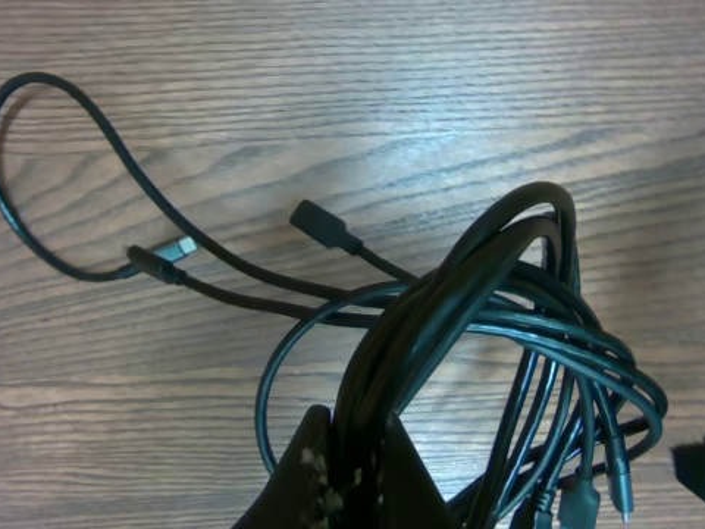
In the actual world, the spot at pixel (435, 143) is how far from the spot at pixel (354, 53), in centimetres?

Close to 6.2 centimetres.

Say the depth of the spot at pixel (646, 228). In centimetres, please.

The camera is 25.6 centimetres from the spot at pixel (646, 228).

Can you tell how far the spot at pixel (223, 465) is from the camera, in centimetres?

It's 27.0 centimetres away.

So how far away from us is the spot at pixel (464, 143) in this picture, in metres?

About 0.250 metres from the camera.

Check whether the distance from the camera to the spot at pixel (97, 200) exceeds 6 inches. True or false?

true

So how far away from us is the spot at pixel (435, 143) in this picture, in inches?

Estimated at 9.8 inches.

